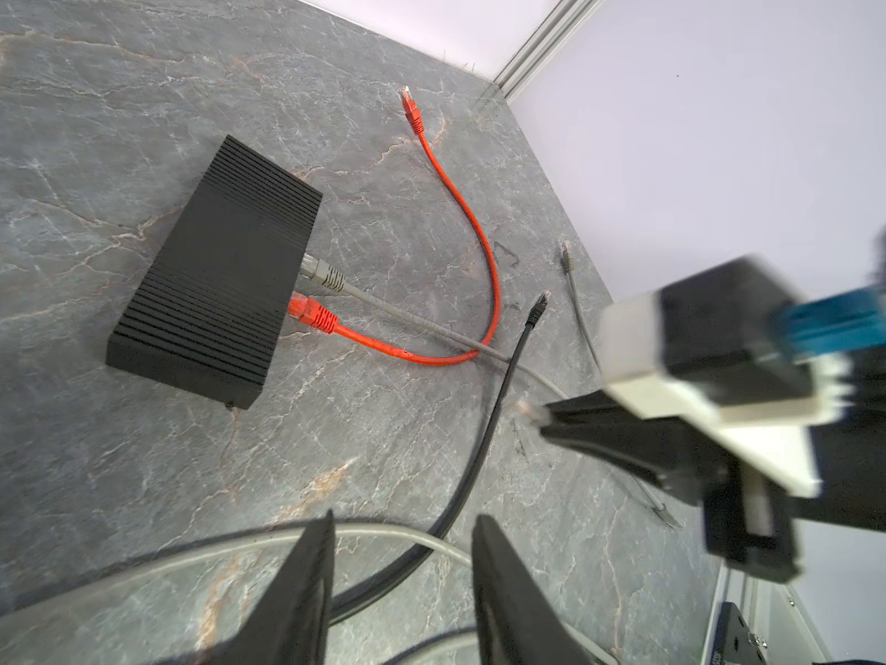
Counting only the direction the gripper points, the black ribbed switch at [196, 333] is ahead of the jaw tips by 9.4 cm.
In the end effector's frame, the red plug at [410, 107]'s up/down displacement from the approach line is 10.5 cm up.
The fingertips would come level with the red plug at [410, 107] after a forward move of 40.1 cm.
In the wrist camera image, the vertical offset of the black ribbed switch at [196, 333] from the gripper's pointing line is 0.7 cm up.
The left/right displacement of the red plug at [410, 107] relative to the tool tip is 2.1 cm right.
